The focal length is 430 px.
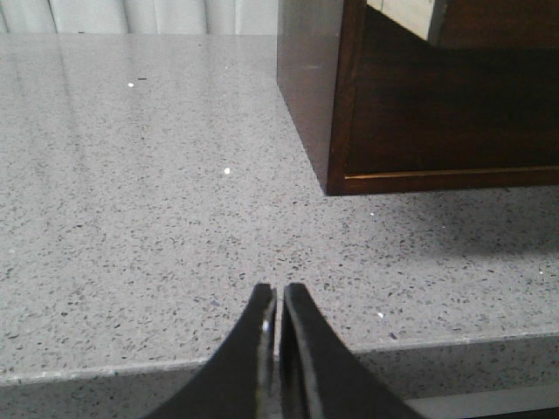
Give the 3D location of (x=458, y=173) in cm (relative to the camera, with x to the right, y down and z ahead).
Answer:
(11.1, -1.2, 27.0)

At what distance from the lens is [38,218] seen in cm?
24.6

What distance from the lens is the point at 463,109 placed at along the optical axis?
0.248 metres

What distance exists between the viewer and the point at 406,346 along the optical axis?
179 millimetres

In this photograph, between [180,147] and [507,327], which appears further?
[180,147]

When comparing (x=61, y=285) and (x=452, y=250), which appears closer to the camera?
(x=61, y=285)

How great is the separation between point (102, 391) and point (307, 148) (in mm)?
198

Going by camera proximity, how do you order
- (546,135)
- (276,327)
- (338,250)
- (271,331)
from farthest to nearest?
(546,135) → (338,250) → (276,327) → (271,331)

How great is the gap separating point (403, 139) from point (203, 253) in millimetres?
132

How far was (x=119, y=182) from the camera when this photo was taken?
282 mm

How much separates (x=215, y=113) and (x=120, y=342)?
0.250 metres

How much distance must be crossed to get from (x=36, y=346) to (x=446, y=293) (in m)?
0.178

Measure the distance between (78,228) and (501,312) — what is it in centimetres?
21.8

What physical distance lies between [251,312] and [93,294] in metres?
0.132

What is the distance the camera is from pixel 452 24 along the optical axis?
0.463ft

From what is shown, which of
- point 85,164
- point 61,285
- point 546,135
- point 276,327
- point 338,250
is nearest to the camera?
point 276,327

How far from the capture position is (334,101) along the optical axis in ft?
0.765

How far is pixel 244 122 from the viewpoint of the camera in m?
0.371

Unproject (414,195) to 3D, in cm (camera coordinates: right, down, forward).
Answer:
(8.5, 0.3, 27.2)

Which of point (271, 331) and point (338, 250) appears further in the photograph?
point (338, 250)

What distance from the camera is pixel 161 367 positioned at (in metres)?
0.171

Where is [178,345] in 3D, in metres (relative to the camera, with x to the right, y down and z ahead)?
(-0.041, 0.062, 0.175)

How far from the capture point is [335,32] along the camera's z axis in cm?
22.2
